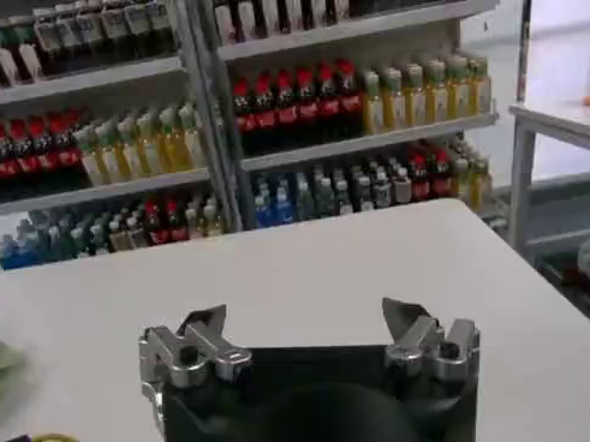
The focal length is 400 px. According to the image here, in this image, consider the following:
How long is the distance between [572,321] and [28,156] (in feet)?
5.09

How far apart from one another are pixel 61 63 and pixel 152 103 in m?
0.33

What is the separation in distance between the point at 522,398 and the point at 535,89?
2.02 meters

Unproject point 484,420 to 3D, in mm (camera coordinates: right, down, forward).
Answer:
(149, 157, 305)

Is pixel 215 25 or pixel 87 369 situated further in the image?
pixel 215 25

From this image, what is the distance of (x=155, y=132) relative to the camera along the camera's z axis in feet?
4.46

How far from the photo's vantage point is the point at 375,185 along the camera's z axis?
140.3 centimetres

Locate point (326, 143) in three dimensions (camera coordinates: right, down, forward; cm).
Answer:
(10.5, -26.0, 134.7)

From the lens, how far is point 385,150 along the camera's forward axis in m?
1.58

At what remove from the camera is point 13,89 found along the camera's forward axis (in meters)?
1.26

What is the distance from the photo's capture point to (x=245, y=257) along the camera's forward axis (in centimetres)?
61.0

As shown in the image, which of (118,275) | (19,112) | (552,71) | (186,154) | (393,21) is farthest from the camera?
(552,71)

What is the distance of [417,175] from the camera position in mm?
1405

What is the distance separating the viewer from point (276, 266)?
573 mm

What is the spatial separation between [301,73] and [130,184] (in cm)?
68.9

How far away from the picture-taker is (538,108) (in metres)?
1.10

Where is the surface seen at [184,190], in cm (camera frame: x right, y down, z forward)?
(-43.8, -12.0, 158.0)

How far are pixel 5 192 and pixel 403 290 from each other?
1.49 m

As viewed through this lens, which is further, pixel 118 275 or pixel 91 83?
pixel 91 83

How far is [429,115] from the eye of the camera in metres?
1.35

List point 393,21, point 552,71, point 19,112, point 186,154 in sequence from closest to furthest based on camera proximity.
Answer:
point 393,21
point 186,154
point 19,112
point 552,71

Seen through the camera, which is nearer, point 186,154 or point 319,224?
point 319,224

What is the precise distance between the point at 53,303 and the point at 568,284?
145.9cm
